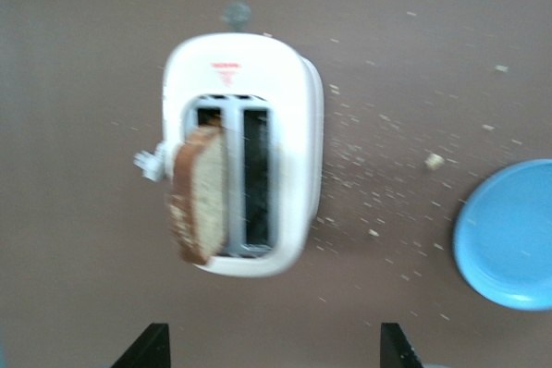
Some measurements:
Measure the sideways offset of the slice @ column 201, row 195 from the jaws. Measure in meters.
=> Looks like 0.064 m left.
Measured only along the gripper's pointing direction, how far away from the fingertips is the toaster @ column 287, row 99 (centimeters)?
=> About 14.9 cm, forward only.
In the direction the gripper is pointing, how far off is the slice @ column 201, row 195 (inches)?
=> 4.4 in along the approach axis.
